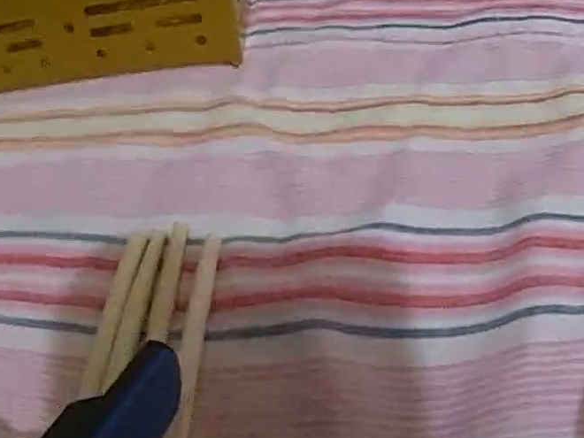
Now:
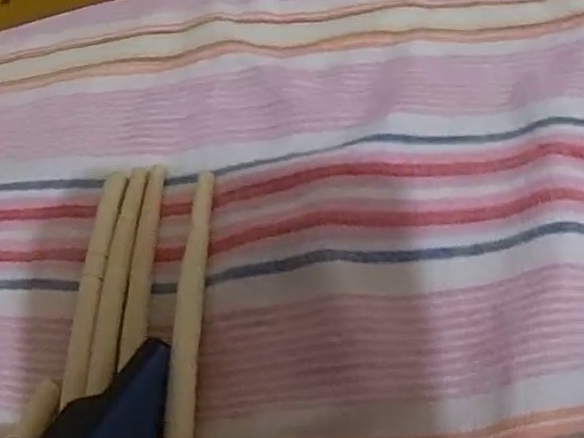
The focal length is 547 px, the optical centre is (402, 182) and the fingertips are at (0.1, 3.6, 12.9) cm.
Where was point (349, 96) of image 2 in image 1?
[352, 185]
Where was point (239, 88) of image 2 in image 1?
[253, 169]
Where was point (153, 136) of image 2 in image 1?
[172, 205]
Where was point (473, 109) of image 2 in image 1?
[465, 204]
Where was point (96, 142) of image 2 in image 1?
[120, 204]
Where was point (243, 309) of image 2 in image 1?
[242, 364]
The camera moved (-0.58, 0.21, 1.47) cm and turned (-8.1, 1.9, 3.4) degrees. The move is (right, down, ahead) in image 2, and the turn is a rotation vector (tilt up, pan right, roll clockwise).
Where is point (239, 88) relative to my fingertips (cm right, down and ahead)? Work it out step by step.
Same point in image 1: (253, 169)
Lens distortion: too large to triangulate
Depth ≈ 15.2 cm
Right of the camera ≈ -4.7 cm
Down from the camera ≈ -2.7 cm
Offset = (right, down, depth) - fingertips = (-4.7, -2.7, 15.2) - (0.1, 3.6, 12.9) = (-4.8, -6.3, 2.3) cm
If I closed now, would that point be between the fingertips? no
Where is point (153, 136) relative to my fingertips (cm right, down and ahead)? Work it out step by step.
Same point in image 1: (172, 205)
Lens distortion: too large to triangulate
Depth ≈ 14.1 cm
Right of the camera ≈ -6.9 cm
Down from the camera ≈ -1.3 cm
Offset = (right, down, depth) - fingertips = (-6.9, -1.3, 14.1) - (0.1, 3.6, 12.9) = (-7.0, -4.9, 1.2) cm
If I closed now, would that point be between the fingertips? no
